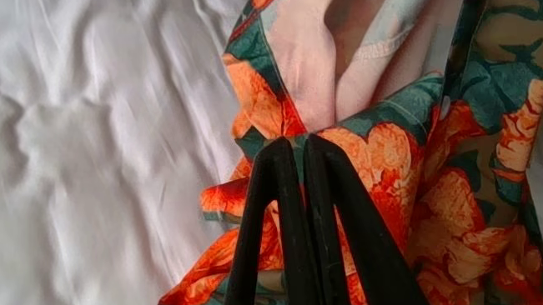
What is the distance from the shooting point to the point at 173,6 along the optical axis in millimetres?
469

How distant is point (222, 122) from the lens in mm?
437

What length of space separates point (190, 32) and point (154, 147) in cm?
11.8

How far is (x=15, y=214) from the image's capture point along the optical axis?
328 millimetres

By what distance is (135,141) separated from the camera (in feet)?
1.296

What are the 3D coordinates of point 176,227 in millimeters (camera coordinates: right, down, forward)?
(-67, 52, 374)

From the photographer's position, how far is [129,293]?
0.336 meters

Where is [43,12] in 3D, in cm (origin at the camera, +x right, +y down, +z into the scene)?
(-17.4, -10.6, 41.0)

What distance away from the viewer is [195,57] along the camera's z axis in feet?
1.485

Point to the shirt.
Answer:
(466, 122)

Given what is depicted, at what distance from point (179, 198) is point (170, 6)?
0.588 feet

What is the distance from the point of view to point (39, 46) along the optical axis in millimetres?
397

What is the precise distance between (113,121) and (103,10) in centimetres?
10.1

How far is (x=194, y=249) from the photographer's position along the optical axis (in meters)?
0.369

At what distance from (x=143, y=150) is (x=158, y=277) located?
0.320ft
